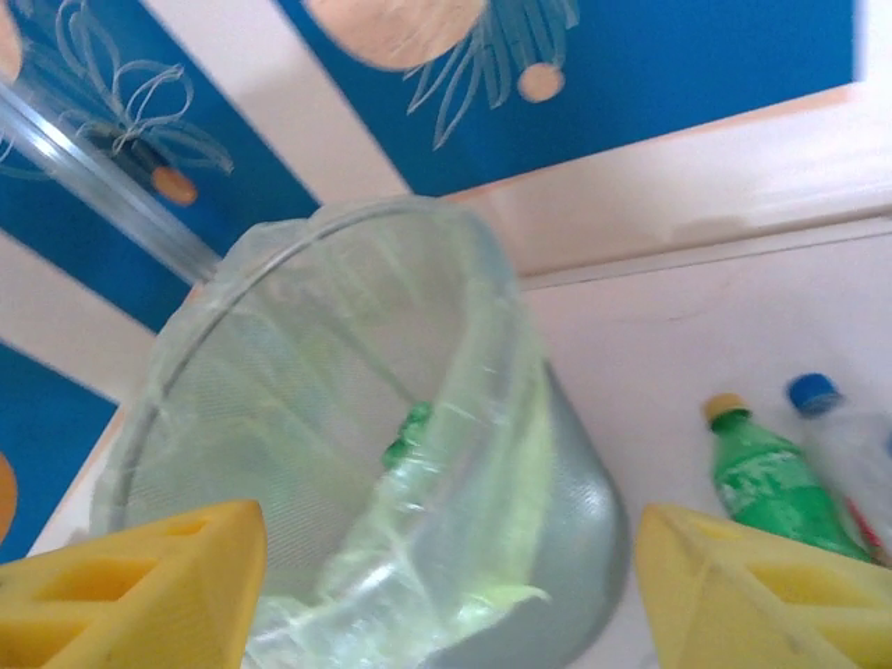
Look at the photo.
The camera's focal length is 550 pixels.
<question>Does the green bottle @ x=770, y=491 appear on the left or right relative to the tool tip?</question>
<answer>right</answer>
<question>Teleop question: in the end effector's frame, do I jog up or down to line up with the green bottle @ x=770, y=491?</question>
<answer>down</answer>
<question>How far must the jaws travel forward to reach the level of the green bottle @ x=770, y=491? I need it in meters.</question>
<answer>0.199</answer>
